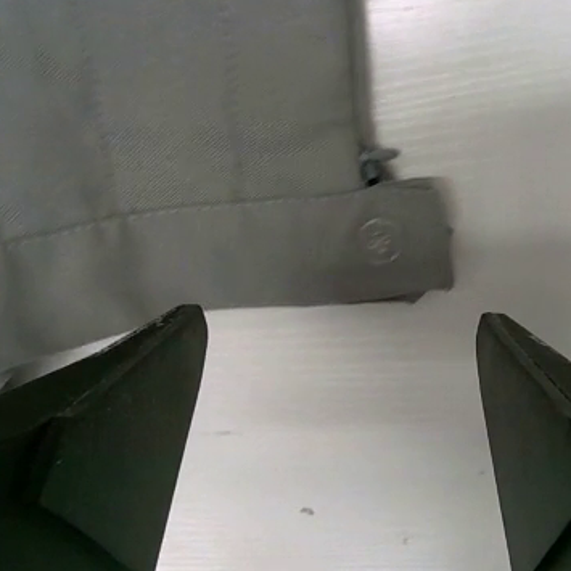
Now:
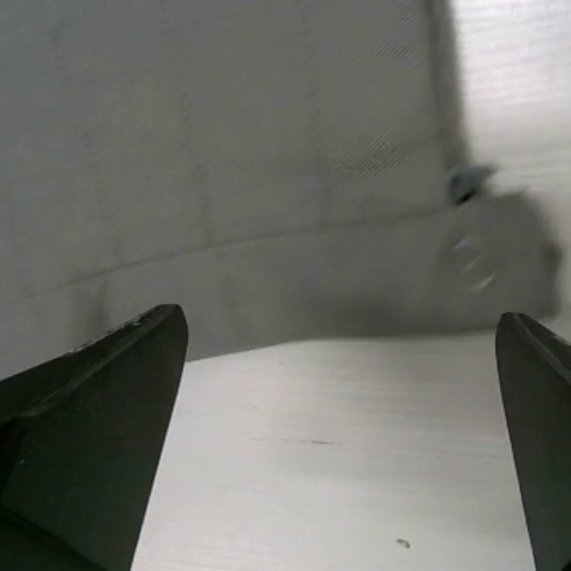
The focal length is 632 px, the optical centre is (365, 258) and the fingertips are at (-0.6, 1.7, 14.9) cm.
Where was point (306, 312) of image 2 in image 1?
[214, 284]
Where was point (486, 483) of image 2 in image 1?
[381, 448]
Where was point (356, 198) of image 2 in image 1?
[268, 176]
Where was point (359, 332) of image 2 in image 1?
[268, 302]
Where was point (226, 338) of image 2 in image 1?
[128, 309]
